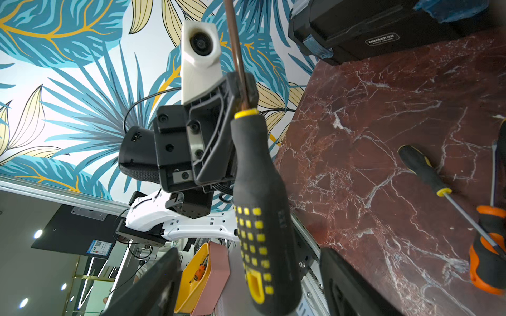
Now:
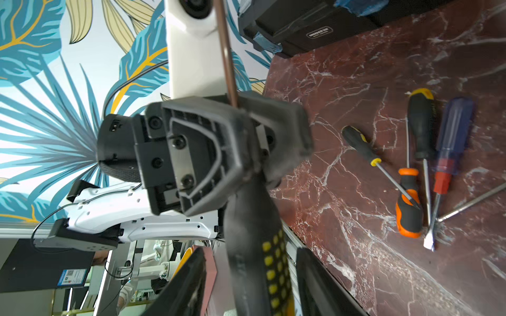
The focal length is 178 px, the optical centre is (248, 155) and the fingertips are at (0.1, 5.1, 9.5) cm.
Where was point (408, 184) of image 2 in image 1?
[490, 226]
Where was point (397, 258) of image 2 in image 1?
[463, 313]
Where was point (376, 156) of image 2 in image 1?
[445, 185]
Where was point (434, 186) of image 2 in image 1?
out of view
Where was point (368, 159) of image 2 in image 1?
[434, 188]
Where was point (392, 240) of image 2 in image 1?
[458, 289]
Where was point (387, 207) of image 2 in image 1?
[453, 248]
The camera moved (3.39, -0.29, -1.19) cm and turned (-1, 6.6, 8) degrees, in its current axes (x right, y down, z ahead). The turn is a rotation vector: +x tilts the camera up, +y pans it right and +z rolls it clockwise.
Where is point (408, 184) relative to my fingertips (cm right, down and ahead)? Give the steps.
Match in image 1: (490, 226)
Lens distortion: small
Corrected for the turn = (490, 226) rotated by (1, -6.6, -8) degrees = (444, 185)
Parallax in x = 444 − 408 = 36 px
Pixels from centre = 444 − 248 = 196 px
Depth = (focal length × move right − pixels from centre × move ahead) ÷ parallax = (178 × 3.39 − 196 × (-1.19)) ÷ 36 = (603.42 − (-233.24)) ÷ 36 = 836.66 ÷ 36 = 23.2 cm
Right of the camera ≈ 20.9 cm
Down from the camera ≈ 3.6 cm
From the fingertips = (right, down, depth) − fingertips = (20.9, 3.6, 23.2) − (0.1, 5.1, 9.5) = (20.8, -1.5, 13.7) cm
Between the fingers? no
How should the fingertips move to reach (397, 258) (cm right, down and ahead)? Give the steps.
Match in image 1: (463, 313)
Lens distortion: small
Corrected for the turn = (463, 313) rotated by (1, -6.6, -8) degrees = (432, 263)
Parallax in x = 432 − 397 = 35 px
Pixels from centre = 432 − 248 = 184 px
Depth = (focal length × move right − pixels from centre × move ahead) ÷ parallax = (178 × 3.39 − 184 × (-1.19)) ÷ 35 = (603.42 − (-218.96)) ÷ 35 = 822.38 ÷ 35 = 23.5 cm
Right of the camera ≈ 19.8 cm
Down from the camera ≈ 12.7 cm
From the fingertips = (right, down, depth) − fingertips = (19.8, 12.7, 23.5) − (0.1, 5.1, 9.5) = (19.7, 7.6, 14.0) cm
Between the fingers? no
